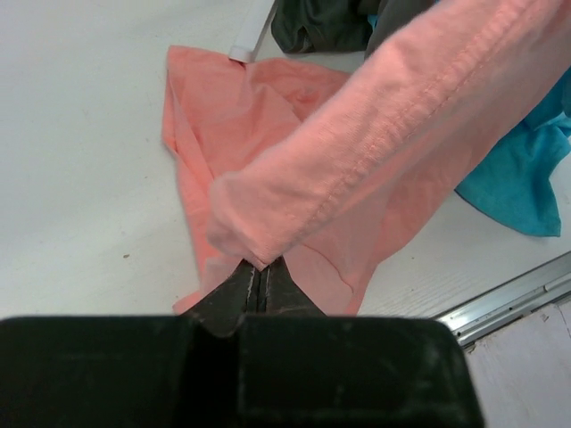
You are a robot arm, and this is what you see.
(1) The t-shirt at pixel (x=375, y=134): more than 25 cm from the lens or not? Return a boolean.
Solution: False
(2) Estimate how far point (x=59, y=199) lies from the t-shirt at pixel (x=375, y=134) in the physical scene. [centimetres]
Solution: Roughly 45 cm
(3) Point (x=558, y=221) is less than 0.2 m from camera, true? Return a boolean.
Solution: False
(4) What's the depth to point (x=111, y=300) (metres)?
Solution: Roughly 0.40 m
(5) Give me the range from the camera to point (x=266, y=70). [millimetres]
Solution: Roughly 477 mm
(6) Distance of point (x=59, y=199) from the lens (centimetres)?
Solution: Roughly 44 cm
